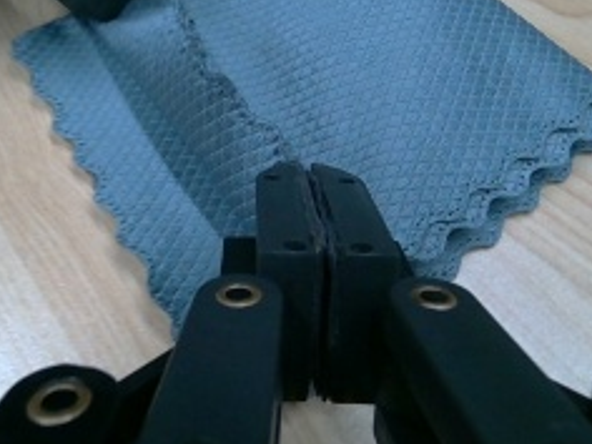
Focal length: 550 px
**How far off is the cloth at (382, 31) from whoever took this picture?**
approximately 14.3 centimeters

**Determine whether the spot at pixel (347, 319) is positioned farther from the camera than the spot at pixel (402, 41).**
no

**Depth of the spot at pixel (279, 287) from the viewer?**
approximately 7.7 centimeters

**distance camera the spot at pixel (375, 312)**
approximately 7.7 centimeters

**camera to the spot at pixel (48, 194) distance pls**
approximately 12.9 centimeters

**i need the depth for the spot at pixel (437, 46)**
approximately 13.8 centimeters

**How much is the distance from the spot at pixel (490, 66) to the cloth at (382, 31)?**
approximately 2.9 centimeters

